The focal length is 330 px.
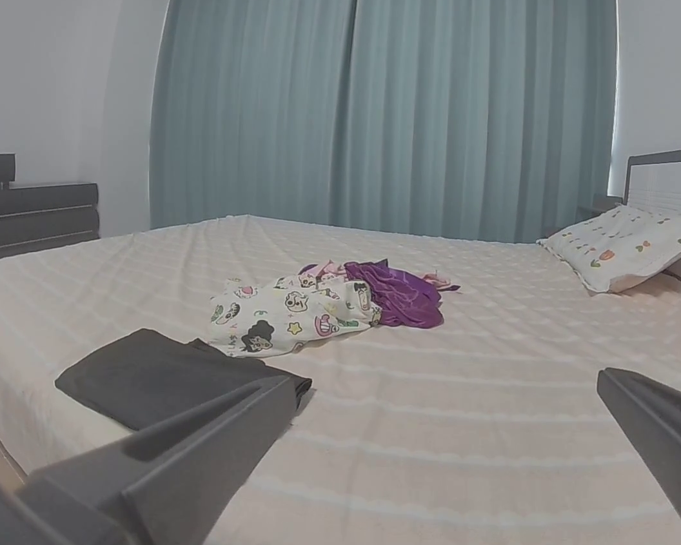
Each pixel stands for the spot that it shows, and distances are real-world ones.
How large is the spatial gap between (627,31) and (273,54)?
84.32 inches

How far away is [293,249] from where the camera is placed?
120.8 centimetres

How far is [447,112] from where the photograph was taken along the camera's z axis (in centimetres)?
163.2

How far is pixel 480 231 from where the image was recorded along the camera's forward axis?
1.753 m

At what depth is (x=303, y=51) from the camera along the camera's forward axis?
1868mm

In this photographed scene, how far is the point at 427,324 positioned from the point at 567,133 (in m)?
1.539

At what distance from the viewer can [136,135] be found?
7.992 feet

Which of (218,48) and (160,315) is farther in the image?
(218,48)

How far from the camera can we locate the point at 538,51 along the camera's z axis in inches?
52.55

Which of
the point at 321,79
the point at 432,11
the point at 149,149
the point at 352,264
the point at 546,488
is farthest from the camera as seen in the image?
the point at 149,149

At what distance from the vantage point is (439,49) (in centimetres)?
155.0

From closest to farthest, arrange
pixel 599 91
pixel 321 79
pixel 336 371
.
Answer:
pixel 336 371 < pixel 599 91 < pixel 321 79

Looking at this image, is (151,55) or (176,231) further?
(151,55)

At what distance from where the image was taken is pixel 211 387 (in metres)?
0.436

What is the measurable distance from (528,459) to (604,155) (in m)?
1.779

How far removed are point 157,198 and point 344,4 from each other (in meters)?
2.069

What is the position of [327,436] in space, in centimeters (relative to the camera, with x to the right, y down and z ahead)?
(-2.2, 19.1, 38.8)

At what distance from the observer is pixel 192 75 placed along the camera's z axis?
2265 millimetres

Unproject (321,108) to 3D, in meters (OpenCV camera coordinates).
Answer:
(-0.153, -0.973, 1.907)

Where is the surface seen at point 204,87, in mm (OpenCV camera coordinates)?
(-1069, -1288, 2240)

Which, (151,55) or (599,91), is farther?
(151,55)

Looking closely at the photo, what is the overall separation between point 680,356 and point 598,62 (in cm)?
170.6

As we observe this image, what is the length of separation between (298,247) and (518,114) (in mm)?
1341
